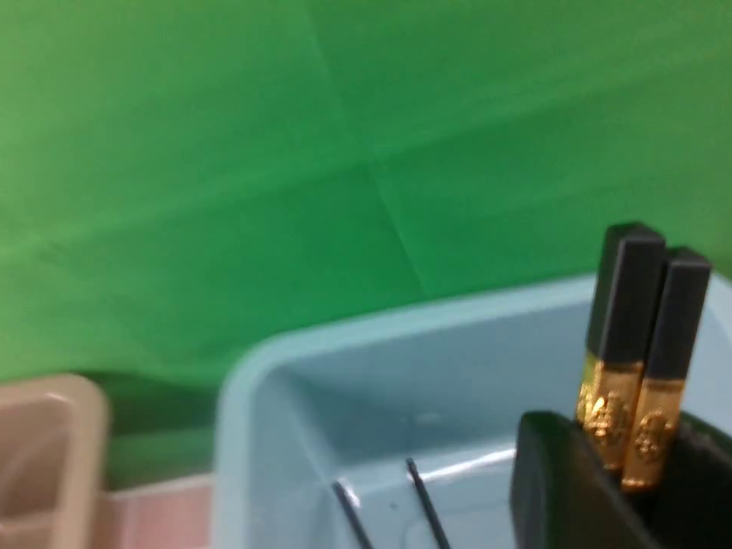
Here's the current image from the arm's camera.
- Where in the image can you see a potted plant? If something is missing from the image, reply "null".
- null
